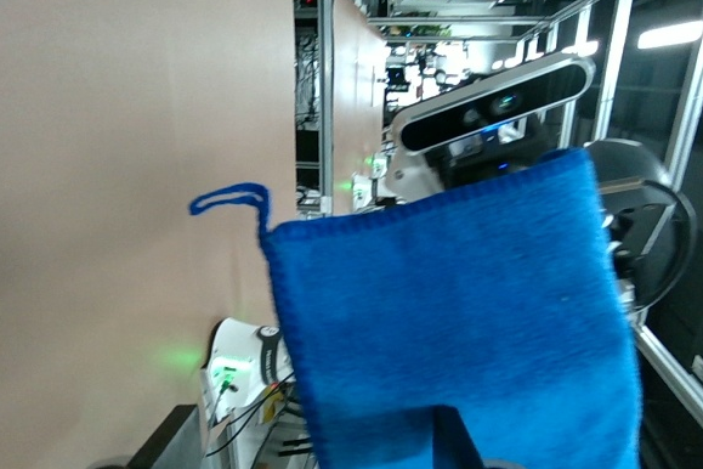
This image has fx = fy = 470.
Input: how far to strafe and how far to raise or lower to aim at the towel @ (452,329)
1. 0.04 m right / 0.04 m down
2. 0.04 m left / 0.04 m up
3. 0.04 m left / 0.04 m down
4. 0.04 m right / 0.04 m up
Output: 4
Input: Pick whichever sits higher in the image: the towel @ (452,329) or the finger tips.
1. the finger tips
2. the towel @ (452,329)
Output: 2
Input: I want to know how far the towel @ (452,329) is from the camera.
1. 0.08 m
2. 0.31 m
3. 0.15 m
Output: 3
